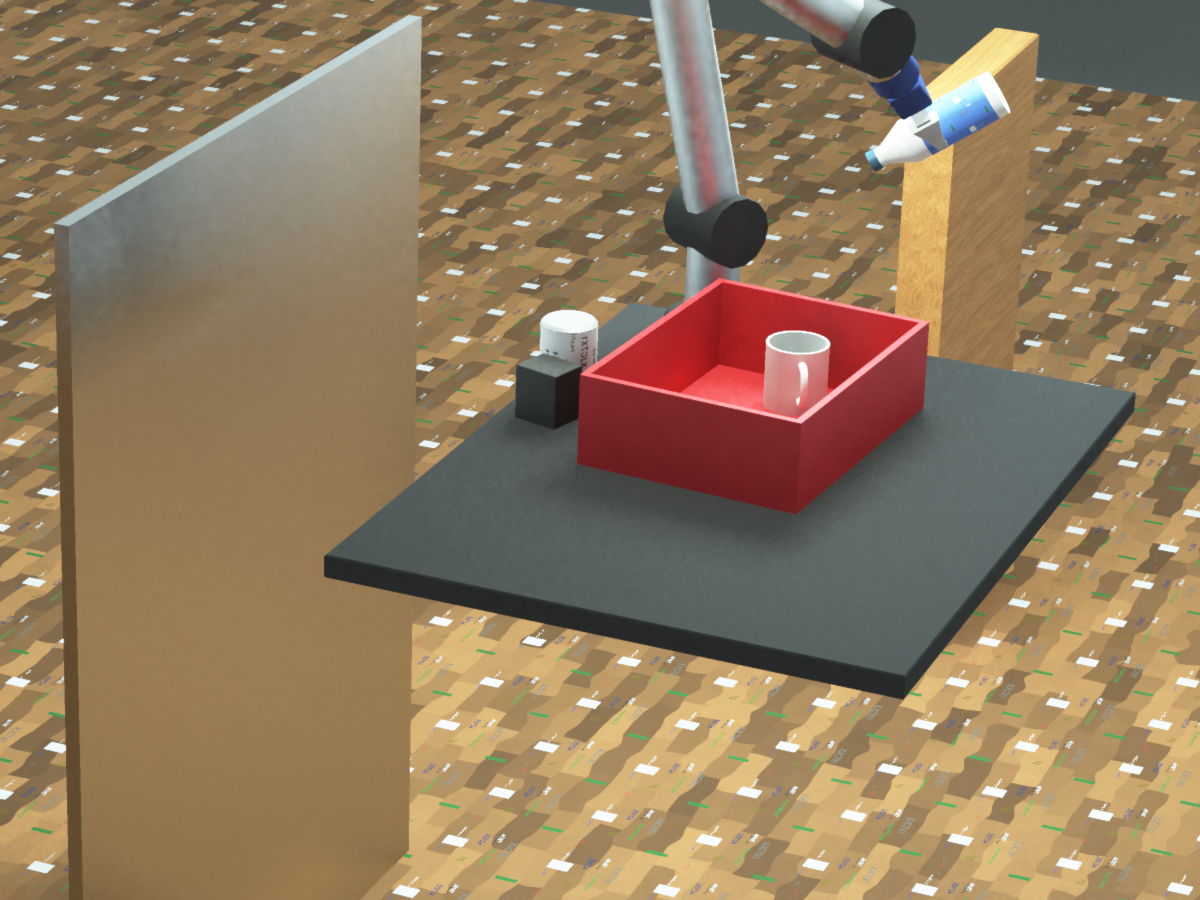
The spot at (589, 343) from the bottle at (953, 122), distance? 0.69 m
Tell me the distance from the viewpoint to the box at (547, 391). 4.97 m
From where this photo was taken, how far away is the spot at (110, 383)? 4.74 m
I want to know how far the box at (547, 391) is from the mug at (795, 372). 0.32 m
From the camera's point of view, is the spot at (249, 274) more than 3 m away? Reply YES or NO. YES
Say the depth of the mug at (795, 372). 5.02 m
